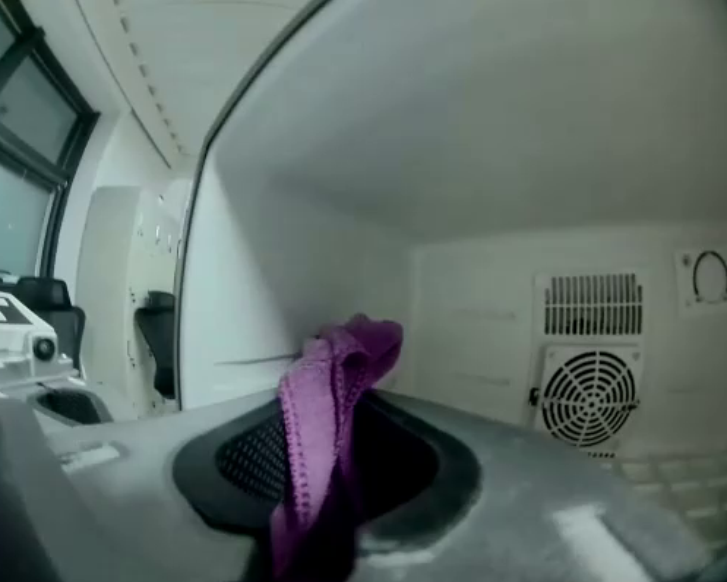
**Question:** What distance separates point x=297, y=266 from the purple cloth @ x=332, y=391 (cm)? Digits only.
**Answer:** 7.1

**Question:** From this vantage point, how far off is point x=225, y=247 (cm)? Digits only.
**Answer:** 9.2

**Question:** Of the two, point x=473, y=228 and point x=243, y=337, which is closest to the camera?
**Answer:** point x=243, y=337

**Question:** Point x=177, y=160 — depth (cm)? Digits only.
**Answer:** 187.0

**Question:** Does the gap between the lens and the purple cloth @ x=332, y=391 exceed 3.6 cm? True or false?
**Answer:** True.

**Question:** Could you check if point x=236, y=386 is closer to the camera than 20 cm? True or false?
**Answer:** True.

